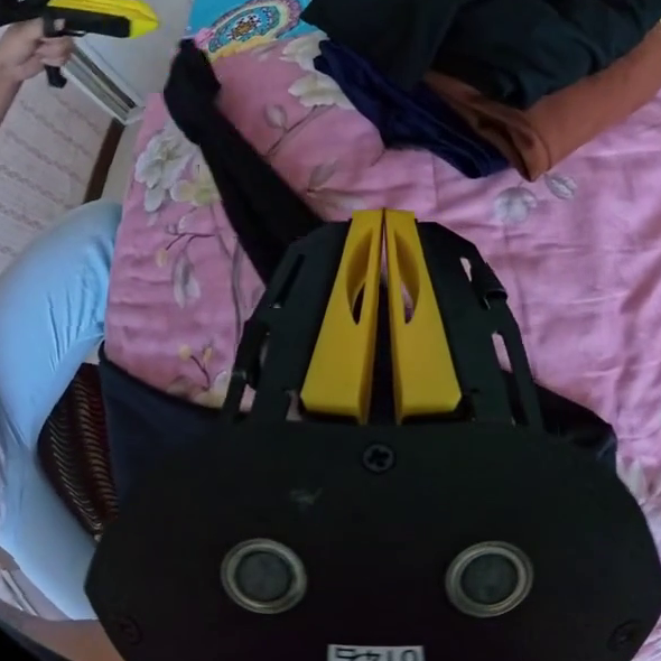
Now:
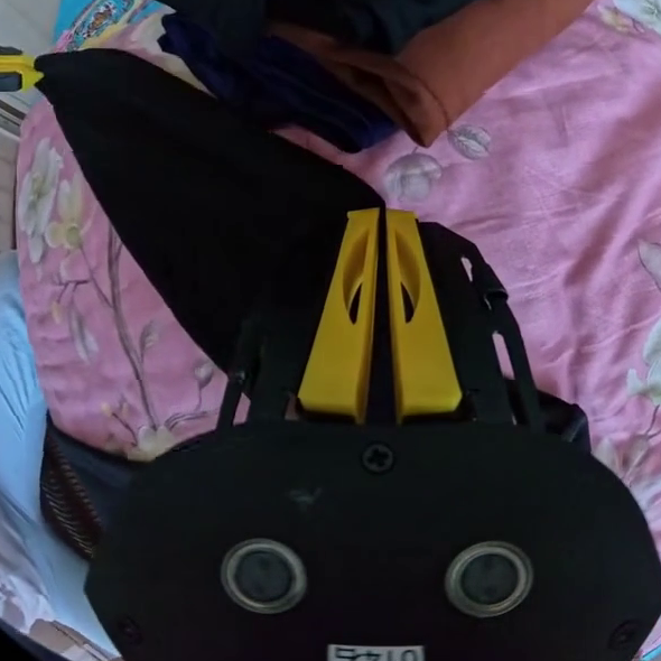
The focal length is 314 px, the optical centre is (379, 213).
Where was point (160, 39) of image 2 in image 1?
[315, 59]
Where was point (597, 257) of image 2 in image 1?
[648, 292]
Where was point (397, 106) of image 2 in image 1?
[514, 148]
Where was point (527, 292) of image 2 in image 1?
[591, 307]
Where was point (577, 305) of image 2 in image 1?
[629, 328]
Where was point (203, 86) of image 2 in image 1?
[351, 105]
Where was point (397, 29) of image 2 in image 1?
[531, 93]
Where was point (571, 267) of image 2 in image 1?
[627, 296]
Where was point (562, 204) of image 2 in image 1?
[625, 244]
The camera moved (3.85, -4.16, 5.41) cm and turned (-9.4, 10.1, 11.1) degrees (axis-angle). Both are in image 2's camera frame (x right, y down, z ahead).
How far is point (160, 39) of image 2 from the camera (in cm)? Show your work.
In image 1: (315, 59)
Lens distortion: too large to triangulate
Depth by eye ~ 22.3 cm
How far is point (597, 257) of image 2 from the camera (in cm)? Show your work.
In image 1: (648, 292)
Lens distortion: too large to triangulate
Depth by eye ~ 18.2 cm
